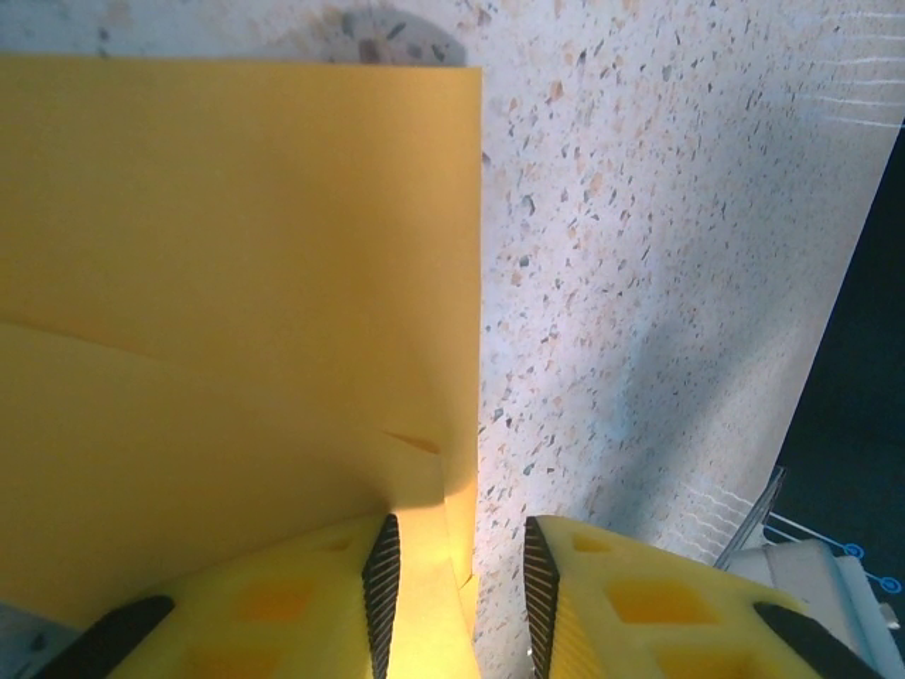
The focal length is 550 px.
Operator: Distance and direction, both horizontal and vertical, from the gripper's aim to the paper at (246, 232)?
A: left by 2 cm, down by 6 cm B: left by 2 cm, up by 6 cm C: right by 2 cm, up by 6 cm D: right by 2 cm, down by 6 cm
Robot: B
